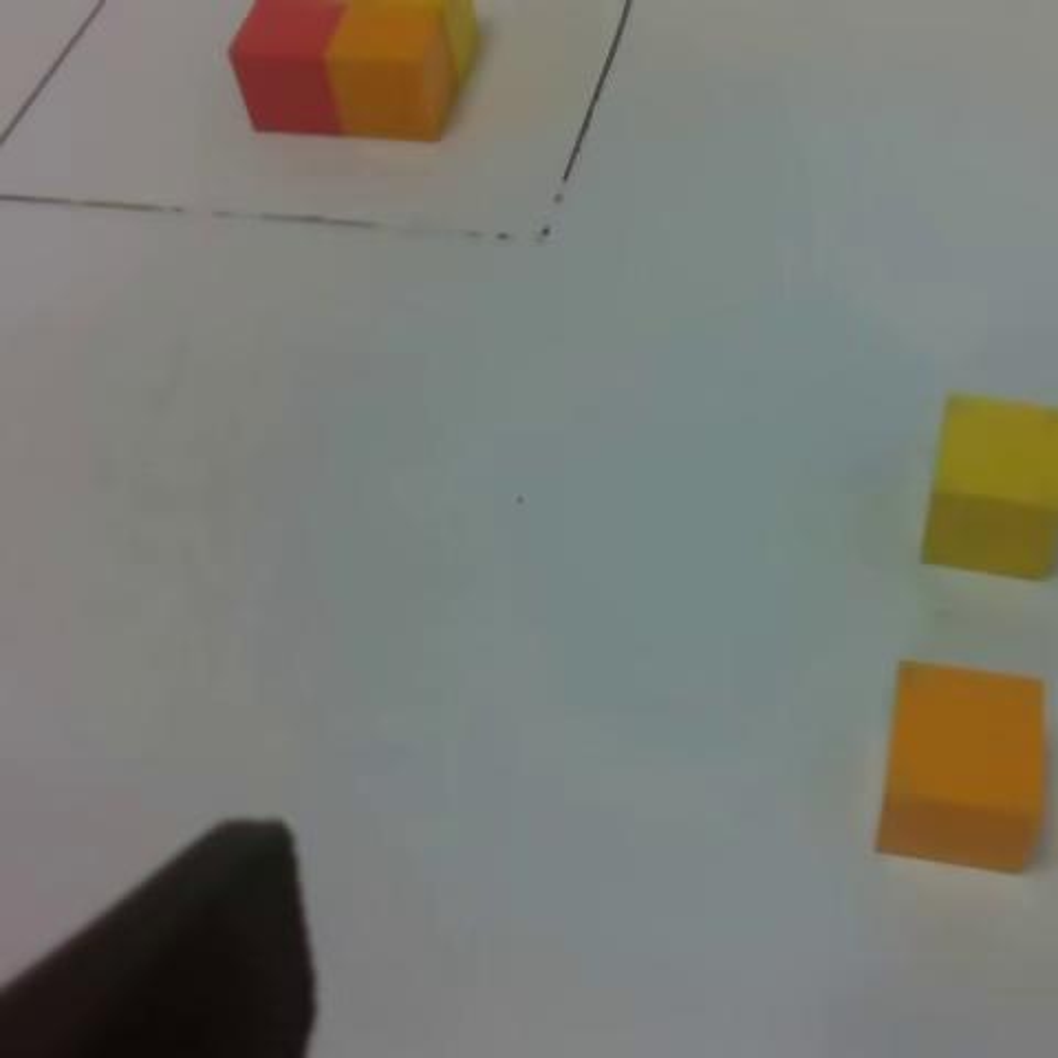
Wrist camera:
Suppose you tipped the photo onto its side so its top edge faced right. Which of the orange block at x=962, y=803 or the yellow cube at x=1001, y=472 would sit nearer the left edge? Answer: the orange block
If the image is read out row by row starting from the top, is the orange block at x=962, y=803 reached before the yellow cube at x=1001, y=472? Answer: no
